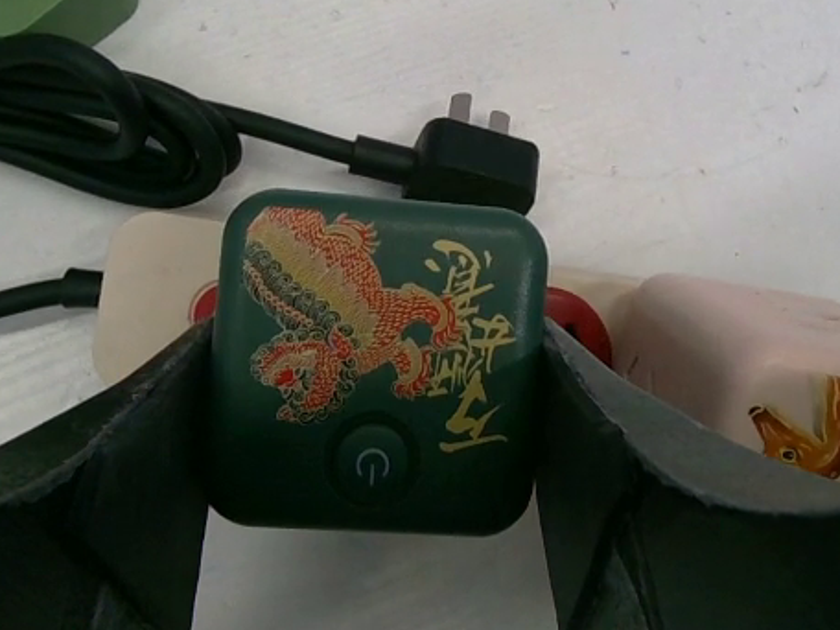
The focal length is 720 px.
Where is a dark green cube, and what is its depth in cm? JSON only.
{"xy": [380, 321], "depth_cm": 11.9}
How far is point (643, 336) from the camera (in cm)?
16.6
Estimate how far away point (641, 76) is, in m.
0.246
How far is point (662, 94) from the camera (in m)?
0.246
